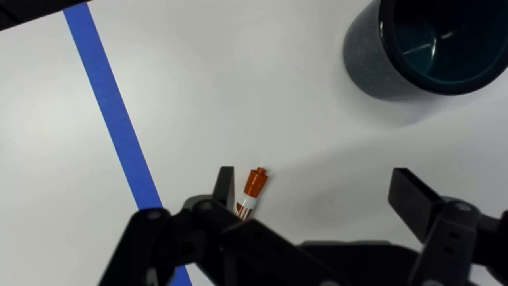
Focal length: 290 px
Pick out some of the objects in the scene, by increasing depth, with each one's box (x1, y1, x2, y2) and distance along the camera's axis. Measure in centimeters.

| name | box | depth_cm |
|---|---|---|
| dark teal mug | [343, 0, 508, 99] | 18.5 |
| blue tape strip | [64, 3, 192, 286] | 27.2 |
| orange and white marker | [233, 167, 268, 220] | 28.6 |

